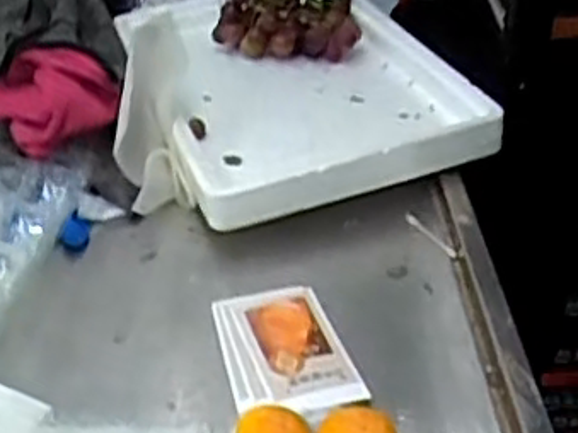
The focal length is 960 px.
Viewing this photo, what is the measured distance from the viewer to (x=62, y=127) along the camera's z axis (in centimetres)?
88.1

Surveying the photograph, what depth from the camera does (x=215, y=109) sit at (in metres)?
0.889

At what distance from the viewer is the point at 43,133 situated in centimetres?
88.7

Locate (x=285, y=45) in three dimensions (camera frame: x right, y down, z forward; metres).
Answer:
(-0.004, -0.174, 0.975)

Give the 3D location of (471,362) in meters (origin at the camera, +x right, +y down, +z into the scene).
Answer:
(0.130, 0.104, 0.693)

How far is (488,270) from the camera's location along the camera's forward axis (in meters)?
0.779

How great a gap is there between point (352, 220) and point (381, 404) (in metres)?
0.192

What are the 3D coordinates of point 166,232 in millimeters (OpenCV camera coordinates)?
(-109, 14, 843)

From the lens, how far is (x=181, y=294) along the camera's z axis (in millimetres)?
786

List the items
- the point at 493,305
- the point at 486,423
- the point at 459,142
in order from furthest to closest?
the point at 459,142
the point at 493,305
the point at 486,423

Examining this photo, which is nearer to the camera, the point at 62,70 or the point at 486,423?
the point at 486,423

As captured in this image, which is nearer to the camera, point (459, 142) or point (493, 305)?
point (493, 305)

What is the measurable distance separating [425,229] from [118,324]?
269mm

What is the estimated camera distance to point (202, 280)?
0.801 metres

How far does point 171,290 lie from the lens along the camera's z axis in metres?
0.789

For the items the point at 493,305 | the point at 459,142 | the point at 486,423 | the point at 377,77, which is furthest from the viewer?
the point at 377,77

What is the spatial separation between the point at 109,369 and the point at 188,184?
0.184 m

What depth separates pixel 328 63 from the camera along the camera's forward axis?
3.117ft

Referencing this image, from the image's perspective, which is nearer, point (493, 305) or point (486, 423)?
point (486, 423)

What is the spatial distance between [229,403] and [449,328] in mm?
175

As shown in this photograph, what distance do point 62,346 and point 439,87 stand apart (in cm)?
41.4

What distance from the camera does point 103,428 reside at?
0.640 metres

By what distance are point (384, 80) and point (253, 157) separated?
0.165m
